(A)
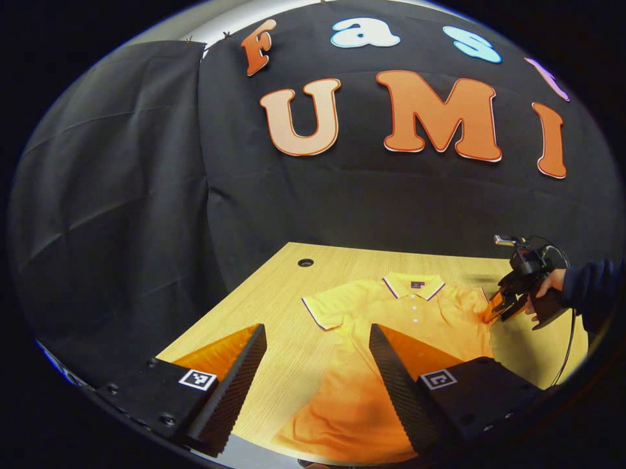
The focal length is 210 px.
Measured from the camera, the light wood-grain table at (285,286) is 601 millimeters away.
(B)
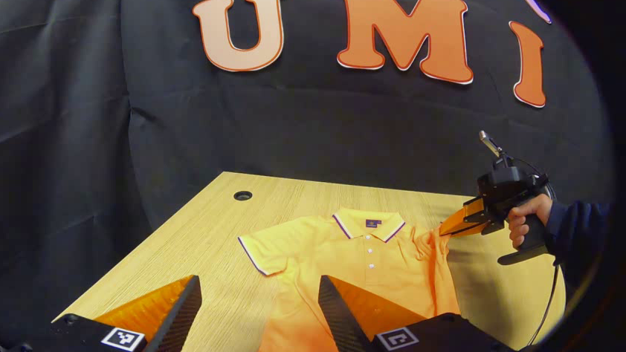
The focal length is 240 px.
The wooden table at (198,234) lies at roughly 502 millimeters from the camera.
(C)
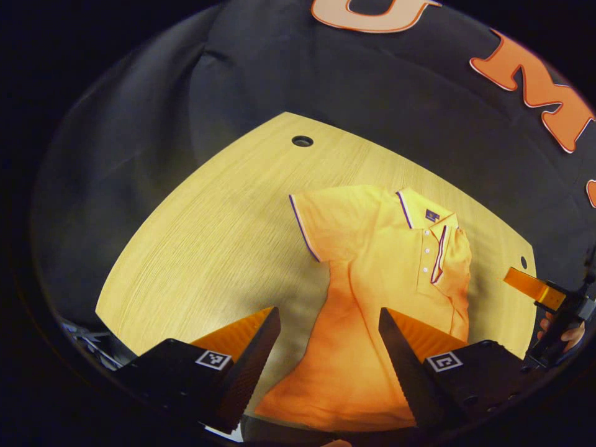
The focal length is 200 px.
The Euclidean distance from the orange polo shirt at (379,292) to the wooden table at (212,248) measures 288 millimeters.
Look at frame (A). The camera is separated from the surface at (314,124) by 606 millimeters.
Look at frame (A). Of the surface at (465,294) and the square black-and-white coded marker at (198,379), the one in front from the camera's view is the square black-and-white coded marker at (198,379).
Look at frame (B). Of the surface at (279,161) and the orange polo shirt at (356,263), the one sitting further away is the surface at (279,161).
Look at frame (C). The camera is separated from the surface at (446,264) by 311 millimeters.
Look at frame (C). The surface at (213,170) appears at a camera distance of 409 millimeters.
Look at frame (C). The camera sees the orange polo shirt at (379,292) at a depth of 283 millimeters.
